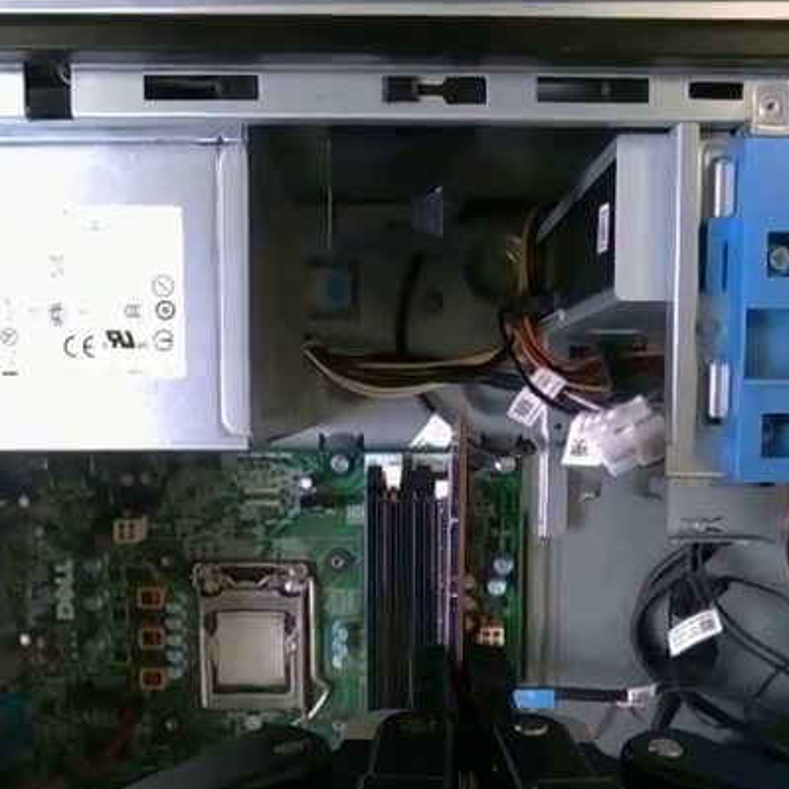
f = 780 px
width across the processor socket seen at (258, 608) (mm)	48
